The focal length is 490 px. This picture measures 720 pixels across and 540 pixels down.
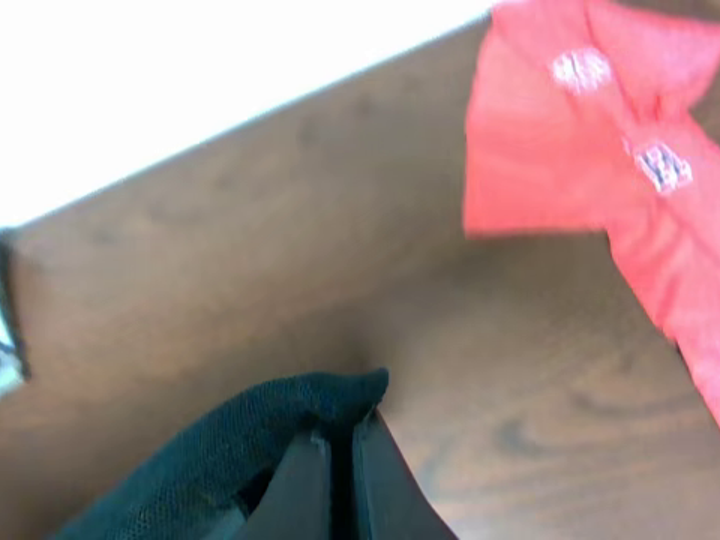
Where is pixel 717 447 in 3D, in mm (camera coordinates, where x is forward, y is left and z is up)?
(424, -303, -151)

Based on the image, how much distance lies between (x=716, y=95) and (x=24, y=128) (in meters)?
0.852

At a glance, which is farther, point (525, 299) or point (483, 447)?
point (525, 299)

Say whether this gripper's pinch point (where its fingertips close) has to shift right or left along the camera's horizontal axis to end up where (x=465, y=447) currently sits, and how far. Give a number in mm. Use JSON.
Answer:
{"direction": "right", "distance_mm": 104}

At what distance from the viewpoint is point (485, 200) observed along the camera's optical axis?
0.572m

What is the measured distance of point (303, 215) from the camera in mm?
628

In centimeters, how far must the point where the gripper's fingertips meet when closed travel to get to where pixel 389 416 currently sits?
41.6

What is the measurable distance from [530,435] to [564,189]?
271 millimetres

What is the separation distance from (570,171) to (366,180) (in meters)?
0.240

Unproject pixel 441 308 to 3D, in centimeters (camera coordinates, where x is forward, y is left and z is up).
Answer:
(53.1, -8.8, -4.1)

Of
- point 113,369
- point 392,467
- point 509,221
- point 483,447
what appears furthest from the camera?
point 113,369

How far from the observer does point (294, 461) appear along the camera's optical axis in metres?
0.071

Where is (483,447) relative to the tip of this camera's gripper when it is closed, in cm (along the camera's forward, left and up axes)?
(36.8, -12.0, -13.3)

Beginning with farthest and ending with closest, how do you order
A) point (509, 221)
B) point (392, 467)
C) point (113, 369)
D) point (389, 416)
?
1. point (113, 369)
2. point (509, 221)
3. point (389, 416)
4. point (392, 467)

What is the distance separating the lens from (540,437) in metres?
0.456

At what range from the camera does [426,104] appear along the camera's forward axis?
0.662 metres

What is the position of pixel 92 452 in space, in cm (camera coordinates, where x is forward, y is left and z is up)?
(54.8, 31.0, -21.1)

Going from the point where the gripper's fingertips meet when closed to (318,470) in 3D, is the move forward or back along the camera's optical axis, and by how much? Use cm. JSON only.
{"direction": "back", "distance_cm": 2.7}

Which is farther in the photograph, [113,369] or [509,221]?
[113,369]

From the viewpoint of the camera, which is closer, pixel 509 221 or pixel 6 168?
pixel 509 221

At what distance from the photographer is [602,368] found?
18.50 inches

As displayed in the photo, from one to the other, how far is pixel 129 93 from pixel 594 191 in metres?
0.588

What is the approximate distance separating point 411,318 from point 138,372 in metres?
0.337

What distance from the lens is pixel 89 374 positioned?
23.44 inches

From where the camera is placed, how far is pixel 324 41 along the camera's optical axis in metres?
0.657

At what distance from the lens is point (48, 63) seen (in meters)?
0.564

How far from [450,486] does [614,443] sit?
15.0 cm
